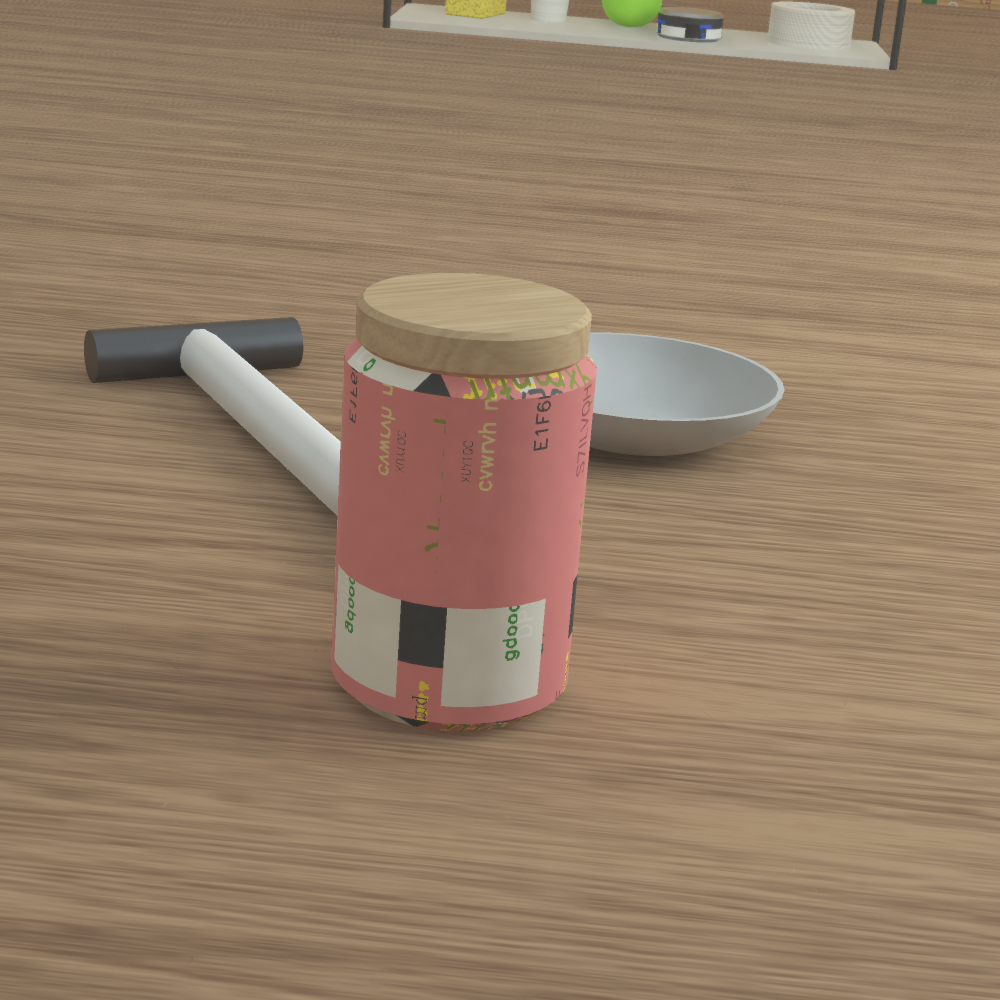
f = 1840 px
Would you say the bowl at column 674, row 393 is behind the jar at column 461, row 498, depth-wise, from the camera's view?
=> yes
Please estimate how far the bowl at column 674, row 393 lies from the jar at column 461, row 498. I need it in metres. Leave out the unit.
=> 0.395
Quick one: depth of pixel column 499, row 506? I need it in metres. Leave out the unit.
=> 0.587
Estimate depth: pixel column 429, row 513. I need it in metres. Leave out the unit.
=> 0.587
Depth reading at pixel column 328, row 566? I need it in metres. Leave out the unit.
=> 0.742
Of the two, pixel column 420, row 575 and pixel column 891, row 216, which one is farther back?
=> pixel column 891, row 216
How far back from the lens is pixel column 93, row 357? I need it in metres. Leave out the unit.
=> 0.931
